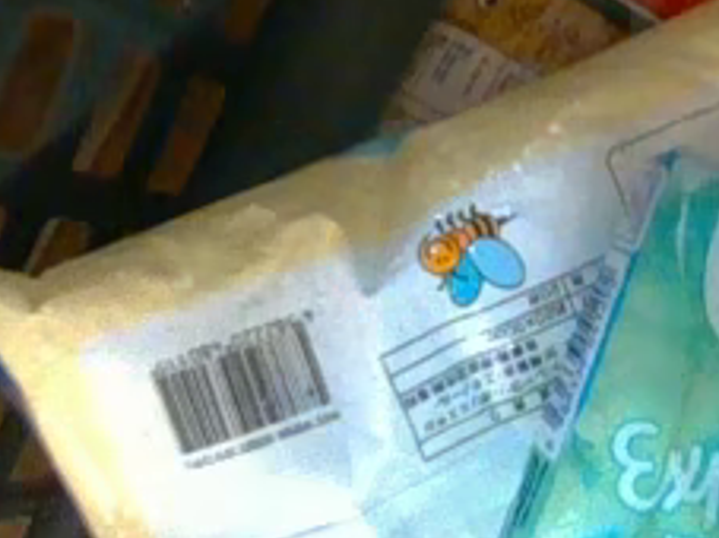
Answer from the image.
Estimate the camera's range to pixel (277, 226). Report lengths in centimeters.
roughly 16.9 centimeters
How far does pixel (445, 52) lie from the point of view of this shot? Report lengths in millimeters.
roughly 202 millimeters
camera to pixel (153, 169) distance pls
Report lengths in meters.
roughly 0.223 meters
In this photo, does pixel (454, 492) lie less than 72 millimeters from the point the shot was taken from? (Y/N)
N
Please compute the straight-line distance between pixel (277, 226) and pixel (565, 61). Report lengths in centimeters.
roughly 6.5 centimeters
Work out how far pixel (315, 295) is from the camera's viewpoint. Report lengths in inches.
roughly 6.5 inches
